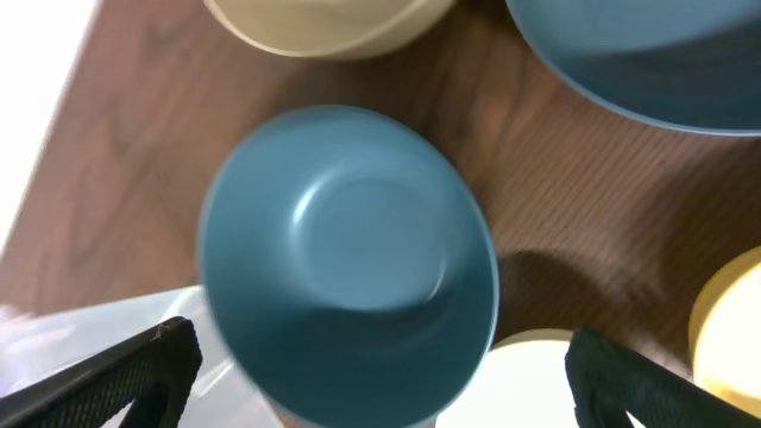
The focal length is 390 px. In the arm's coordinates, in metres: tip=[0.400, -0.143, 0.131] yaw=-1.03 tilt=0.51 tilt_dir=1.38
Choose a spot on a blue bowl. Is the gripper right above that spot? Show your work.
Blue bowl: at (347, 249)
Going straight down, the gripper lands at: (466, 255)
Offset right in the image ≈ -0.080 m
Offset up in the image ≈ -0.005 m
Image right, in the arm's axes = (cos(yaw), sin(yaw)) = (cos(-1.03), sin(-1.03)) = (0.515, -0.857)
Image up, in the arm's axes = (-sin(yaw), cos(yaw)) = (0.857, 0.515)
Move = offset right × image right + offset up × image up = -0.080 × (0.515, -0.857) + (-0.005) × (0.857, 0.515) = (-0.045, 0.066) m
Target = tip + move = (0.400, -0.143) + (-0.045, 0.066) = (0.355, -0.077) m
Length of the move = √((-0.045)² + 0.066²) = 0.080 m
Lined up (within 0.02 m)? 0.080 ≥ 0.02, so no
